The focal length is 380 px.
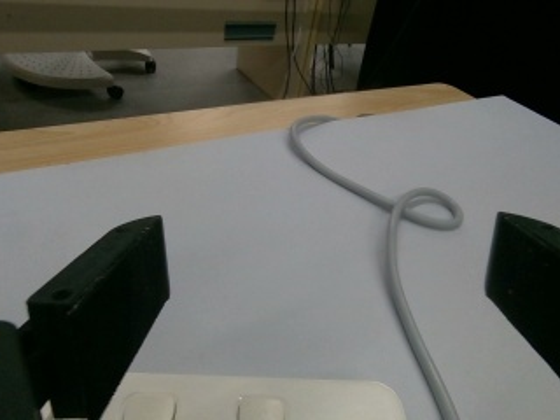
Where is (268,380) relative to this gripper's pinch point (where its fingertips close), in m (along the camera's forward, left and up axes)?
(0.045, 0.017, -0.064)

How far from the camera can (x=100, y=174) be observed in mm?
289

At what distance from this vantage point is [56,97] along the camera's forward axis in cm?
155.3

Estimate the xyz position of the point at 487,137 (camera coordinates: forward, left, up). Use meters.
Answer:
(0.451, -0.250, 0.088)

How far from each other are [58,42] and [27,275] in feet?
3.988

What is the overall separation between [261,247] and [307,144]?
148 millimetres

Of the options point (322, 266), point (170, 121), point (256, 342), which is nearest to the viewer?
point (256, 342)

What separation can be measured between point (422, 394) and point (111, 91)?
1.709 metres

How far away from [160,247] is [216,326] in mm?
122

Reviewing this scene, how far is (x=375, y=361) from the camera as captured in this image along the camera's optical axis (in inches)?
8.01

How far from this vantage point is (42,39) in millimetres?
1133

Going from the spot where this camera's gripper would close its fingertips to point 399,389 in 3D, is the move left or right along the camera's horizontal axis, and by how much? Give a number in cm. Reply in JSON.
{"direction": "right", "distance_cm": 5.0}

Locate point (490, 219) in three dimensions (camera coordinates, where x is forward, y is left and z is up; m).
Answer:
(0.320, -0.181, -0.008)

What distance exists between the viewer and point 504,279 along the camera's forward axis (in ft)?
0.297

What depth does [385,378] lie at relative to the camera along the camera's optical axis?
0.644 ft

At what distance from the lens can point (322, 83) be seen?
1.784 m

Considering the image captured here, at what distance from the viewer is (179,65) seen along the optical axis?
6.577 feet

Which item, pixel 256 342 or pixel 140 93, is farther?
pixel 140 93

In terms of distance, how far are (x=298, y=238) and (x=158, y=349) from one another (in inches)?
4.60

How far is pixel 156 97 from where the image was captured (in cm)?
168.8

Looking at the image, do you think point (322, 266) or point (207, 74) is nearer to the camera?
point (322, 266)

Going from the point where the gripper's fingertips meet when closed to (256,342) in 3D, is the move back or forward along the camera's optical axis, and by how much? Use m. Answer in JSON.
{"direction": "forward", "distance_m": 0.088}

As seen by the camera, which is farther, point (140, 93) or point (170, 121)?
point (140, 93)

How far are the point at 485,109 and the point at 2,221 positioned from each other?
56.0 cm

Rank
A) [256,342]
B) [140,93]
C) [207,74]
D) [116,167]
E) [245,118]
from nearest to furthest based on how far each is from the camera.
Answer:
[256,342]
[116,167]
[245,118]
[140,93]
[207,74]

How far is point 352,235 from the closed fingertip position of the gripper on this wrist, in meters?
0.170

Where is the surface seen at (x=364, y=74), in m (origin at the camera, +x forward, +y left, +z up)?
(1.535, -0.345, 0.552)
